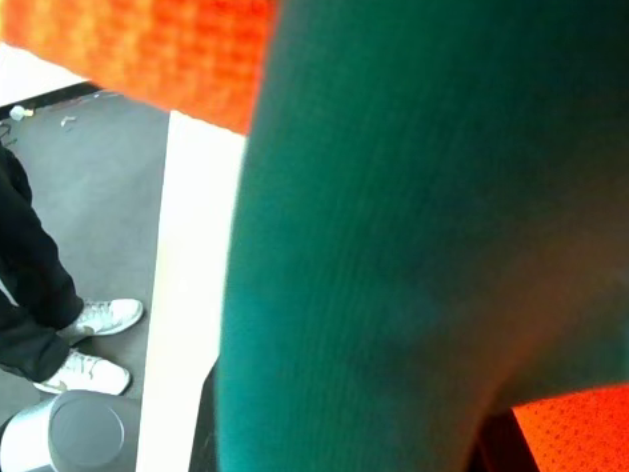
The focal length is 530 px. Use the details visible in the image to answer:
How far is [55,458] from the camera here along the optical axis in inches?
12.78

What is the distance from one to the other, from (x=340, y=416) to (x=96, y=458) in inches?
13.90

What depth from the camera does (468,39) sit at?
43mm

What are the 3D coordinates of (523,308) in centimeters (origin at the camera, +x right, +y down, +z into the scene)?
(2.5, 0.9, 6.3)

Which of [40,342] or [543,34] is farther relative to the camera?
[40,342]

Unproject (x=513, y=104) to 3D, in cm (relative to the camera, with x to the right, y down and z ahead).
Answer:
(1.7, -1.2, 4.7)

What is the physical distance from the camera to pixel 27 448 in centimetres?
32.2

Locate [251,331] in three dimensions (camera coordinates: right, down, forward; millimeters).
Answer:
(-6, 9, 52)

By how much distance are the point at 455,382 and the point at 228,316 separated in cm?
2.7

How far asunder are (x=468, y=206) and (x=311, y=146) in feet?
0.054

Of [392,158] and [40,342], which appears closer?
[392,158]

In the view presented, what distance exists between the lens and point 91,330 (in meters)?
1.008

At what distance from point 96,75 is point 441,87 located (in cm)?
3.9

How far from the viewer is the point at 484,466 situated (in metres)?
0.060

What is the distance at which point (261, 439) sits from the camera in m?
0.054

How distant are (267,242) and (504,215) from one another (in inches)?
0.94

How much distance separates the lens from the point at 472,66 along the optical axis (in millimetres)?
44

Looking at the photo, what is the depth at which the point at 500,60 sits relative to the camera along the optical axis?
0.044 meters

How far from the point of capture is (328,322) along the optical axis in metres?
0.052

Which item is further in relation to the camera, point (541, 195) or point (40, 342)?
point (40, 342)
